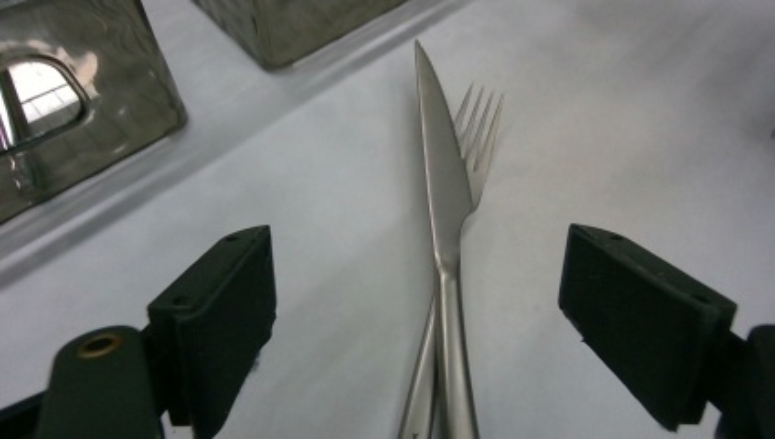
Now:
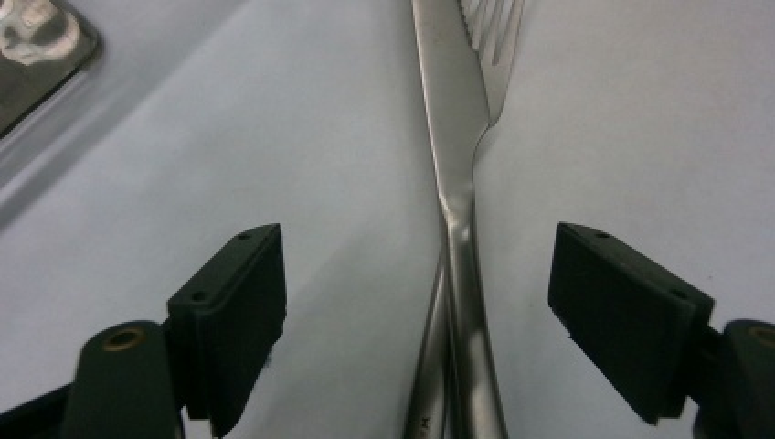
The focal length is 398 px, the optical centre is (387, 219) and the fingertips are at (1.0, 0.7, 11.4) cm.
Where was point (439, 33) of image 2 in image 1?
[439, 144]
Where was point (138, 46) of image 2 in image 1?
[213, 125]
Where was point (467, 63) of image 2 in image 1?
[456, 166]
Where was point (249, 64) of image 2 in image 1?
[296, 148]
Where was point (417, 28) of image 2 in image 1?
[424, 137]
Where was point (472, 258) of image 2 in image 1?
[457, 302]
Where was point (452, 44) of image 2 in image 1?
[447, 153]
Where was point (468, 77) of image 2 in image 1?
[457, 176]
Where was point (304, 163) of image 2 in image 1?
[330, 223]
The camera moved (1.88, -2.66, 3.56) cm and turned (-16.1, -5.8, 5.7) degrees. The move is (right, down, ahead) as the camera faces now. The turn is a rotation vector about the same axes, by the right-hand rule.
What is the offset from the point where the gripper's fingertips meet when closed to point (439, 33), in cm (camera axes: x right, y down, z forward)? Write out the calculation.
Same point in image 1: (439, 144)
Lens distortion: small
Without the rotation = (439, 144) rotated by (16.1, 5.8, -5.7) degrees = (474, 8)
Shift in x = 474 − 439 = 35 px
Pixels from centre = 474 − 387 = 87 px
Depth = (focal length × move right − pixels from centre × move ahead) / shift = (398 × 1.88 − 87 × 3.56) / 35 = (748.24 − 309.72) / 35 = 438.52 / 35 = 12.5 cm
Right of the camera = (x − centre x) × depth / focal length = (439 − 387) × 12.5 / 398 = 1.6 cm
Down from the camera = (y − centre y) × depth / focal length = (33 − 219) × 12.5 / 398 = -5.8 cm
Offset = (right, down, depth) − fingertips = (1.6, -5.8, 12.5) − (1.0, 0.7, 11.4) = (0.6, -6.5, 1.1) cm
Between the fingers? no
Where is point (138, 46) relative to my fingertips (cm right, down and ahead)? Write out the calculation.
Same point in image 1: (213, 125)
Lens distortion: small
Without the rotation = (213, 125) rotated by (16.1, 5.8, -5.7) degrees = (229, 20)
Shift in x = 229 − 138 = 91 px
Pixels from centre = 229 − 387 = -158 px
Depth = (focal length × move right − pixels from centre × move ahead) / shift = (398 × 1.88 − (-158) × 3.56) / 91 = (748.24 − (-562.48)) / 91 = 1310.72 / 91 = 14.4 cm
Right of the camera = (x − centre x) × depth / focal length = (138 − 387) × 14.4 / 398 = -9.0 cm
Down from the camera = (y − centre y) × depth / focal length = (46 − 219) × 14.4 / 398 = -6.3 cm
Offset = (right, down, depth) − fingertips = (-9.0, -6.3, 14.4) − (1.0, 0.7, 11.4) = (-10.0, -7.0, 3.0) cm
Between the fingers? no
